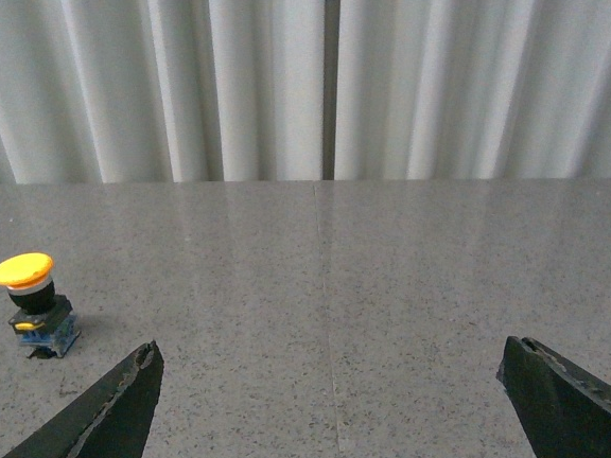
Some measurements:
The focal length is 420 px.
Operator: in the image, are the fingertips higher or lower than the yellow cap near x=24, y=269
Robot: lower
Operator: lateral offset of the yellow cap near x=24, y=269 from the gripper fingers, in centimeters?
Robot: left 19.2 cm
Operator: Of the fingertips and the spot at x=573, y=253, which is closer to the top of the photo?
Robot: the spot at x=573, y=253
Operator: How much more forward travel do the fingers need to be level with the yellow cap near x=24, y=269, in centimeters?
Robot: 17.4 cm
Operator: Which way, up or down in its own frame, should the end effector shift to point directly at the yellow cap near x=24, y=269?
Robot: down
